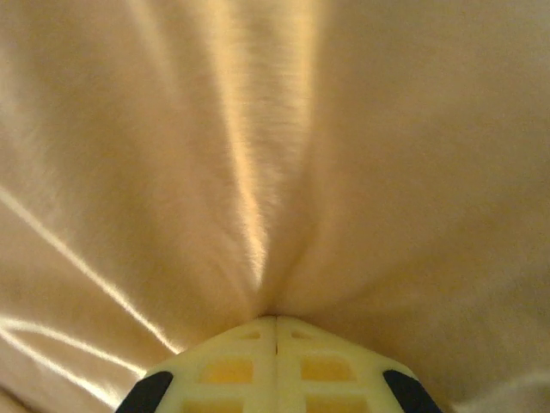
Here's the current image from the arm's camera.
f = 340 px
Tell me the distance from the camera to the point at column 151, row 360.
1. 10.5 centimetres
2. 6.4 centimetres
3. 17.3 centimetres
1.
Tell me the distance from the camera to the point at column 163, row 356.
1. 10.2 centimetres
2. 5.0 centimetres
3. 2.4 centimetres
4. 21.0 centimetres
1.
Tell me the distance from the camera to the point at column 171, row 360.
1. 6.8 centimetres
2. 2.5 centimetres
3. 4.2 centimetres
1.
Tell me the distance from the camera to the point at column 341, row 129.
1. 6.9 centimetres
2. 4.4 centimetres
1.
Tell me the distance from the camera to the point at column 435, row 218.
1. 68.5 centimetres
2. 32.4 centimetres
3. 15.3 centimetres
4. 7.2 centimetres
4.
